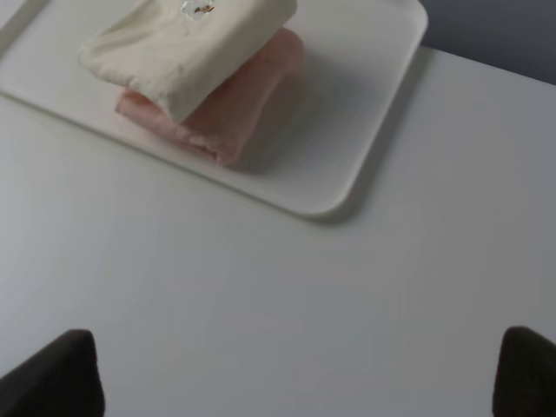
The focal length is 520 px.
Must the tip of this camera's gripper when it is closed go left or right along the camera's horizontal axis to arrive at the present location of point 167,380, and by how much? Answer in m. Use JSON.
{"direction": "left", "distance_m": 0.088}

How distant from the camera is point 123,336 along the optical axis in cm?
41.2

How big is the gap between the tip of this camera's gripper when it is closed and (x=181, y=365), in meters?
0.305

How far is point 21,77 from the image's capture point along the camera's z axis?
516mm

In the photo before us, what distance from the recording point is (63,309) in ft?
1.383

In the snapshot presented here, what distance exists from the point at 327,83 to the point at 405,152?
4.03 inches

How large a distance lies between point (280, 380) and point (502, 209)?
0.237 meters

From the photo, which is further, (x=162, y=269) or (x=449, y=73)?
(x=449, y=73)

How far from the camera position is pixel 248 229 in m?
0.448

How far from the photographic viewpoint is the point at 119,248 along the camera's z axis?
0.443m

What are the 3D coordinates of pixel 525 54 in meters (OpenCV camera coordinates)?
(0.288, -0.184, 0.615)

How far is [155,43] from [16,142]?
0.539 ft

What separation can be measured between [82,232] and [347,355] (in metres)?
0.243

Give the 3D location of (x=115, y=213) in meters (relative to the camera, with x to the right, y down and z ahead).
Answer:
(-0.141, 0.001, 0.456)

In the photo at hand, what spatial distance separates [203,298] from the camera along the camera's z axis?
42.4cm

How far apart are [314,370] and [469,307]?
0.133 metres

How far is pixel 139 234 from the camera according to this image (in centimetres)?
44.7

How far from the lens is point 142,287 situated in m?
0.428

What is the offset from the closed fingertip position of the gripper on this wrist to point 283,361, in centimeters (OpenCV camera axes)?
(0.0, 8.3, 28.2)

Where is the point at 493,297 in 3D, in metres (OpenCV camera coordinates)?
(0.173, 0.068, 0.422)

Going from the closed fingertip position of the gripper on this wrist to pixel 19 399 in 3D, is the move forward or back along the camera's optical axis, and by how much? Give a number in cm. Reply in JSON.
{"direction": "back", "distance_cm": 3.2}

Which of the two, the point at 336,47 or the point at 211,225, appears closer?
the point at 211,225

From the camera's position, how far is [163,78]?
1.332ft

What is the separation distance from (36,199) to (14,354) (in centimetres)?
13.3
